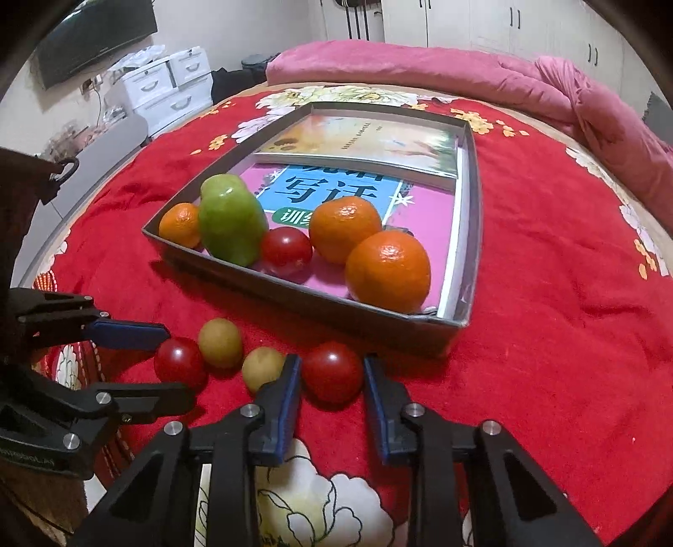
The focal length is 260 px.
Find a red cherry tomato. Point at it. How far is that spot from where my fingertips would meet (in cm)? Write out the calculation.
Where the fingertips would meet: pixel (335, 365), depth: about 12.9 cm
Red cherry tomato: pixel (332, 375), depth: about 10.5 cm
Ahead = object depth - fingertip depth = 10.5 - 12.9 = -2.4 cm
Right of the fingertips: about -0.1 cm
Down from the fingertips: about -0.3 cm
Distance = sqrt(ahead^2 + right^2 + down^2) = sqrt((-2.4)^2 + (-0.1)^2 + (-0.3)^2) = 2.4 cm
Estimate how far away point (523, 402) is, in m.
0.093
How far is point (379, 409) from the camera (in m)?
0.081
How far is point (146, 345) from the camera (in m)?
0.130
